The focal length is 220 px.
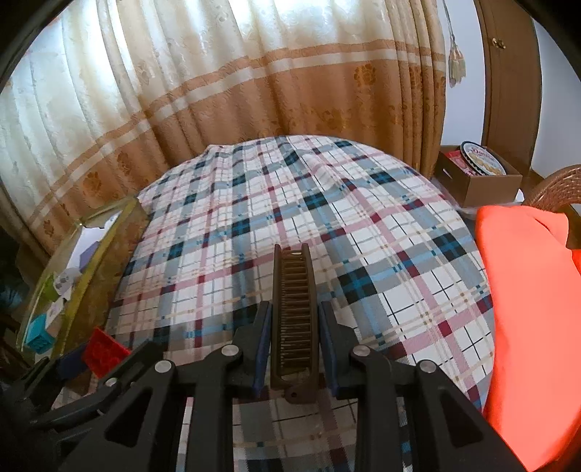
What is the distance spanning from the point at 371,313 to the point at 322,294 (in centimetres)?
3.7

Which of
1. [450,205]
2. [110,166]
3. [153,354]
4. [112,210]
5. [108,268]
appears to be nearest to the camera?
[153,354]

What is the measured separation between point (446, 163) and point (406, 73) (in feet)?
1.35

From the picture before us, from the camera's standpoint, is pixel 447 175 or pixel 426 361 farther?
pixel 447 175

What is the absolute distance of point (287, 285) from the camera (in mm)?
125

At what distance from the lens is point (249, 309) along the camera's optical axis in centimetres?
15.9

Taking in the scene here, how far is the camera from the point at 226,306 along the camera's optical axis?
165 millimetres

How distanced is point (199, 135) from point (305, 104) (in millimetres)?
308

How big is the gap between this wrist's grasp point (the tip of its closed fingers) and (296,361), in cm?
3.8

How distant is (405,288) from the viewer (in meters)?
0.13

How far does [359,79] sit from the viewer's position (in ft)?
1.72

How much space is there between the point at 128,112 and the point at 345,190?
0.65 metres

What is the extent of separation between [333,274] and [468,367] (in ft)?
0.38

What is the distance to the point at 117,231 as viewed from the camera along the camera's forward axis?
22.2cm

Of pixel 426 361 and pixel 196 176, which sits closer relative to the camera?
pixel 426 361

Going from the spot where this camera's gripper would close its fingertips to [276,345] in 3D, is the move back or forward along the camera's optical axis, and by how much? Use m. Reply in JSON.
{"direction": "back", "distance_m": 0.030}

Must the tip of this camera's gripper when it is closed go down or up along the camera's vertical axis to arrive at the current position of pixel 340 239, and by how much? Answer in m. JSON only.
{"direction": "up", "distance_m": 0.045}

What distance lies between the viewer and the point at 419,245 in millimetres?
150

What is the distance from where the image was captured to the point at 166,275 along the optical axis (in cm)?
20.7

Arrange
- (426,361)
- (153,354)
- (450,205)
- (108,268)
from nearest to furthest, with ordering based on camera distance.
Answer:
1. (426,361)
2. (153,354)
3. (450,205)
4. (108,268)

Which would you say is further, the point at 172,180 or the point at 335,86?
the point at 335,86

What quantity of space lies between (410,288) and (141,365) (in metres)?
0.17

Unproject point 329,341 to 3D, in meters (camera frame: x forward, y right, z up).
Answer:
(0.082, 0.015, -0.036)

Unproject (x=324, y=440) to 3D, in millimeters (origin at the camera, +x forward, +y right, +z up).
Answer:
(83, 17, -98)

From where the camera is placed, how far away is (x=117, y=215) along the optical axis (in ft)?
0.82

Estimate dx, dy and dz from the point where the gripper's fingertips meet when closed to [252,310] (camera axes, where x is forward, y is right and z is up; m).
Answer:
(0.028, -0.031, -0.008)

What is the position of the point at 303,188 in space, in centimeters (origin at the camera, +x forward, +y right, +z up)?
(24.5, 1.2, 6.9)
